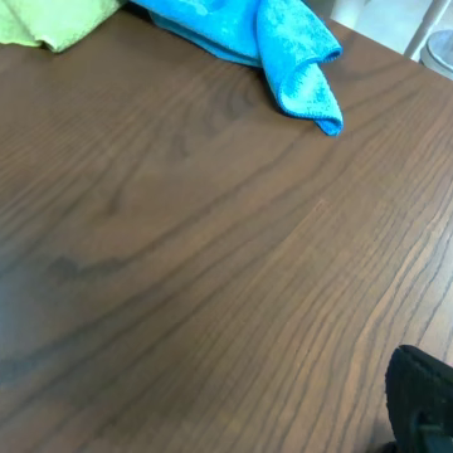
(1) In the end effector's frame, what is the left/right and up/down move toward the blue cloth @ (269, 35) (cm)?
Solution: 6.7 to the right and 7.4 up
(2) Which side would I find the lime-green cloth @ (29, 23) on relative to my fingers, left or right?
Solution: left
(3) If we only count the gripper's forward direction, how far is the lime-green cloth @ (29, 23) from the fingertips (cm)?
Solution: 32.6
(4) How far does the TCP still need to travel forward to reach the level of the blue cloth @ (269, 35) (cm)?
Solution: 30.9
